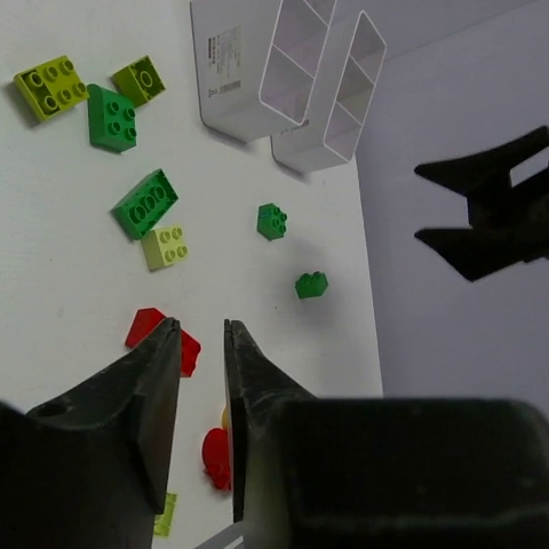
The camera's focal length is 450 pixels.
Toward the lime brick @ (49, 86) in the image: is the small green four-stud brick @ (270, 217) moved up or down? up
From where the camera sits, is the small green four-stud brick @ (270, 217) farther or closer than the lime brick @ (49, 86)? farther
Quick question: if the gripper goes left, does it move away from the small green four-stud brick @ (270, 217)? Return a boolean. true
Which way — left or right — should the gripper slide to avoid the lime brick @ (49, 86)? right
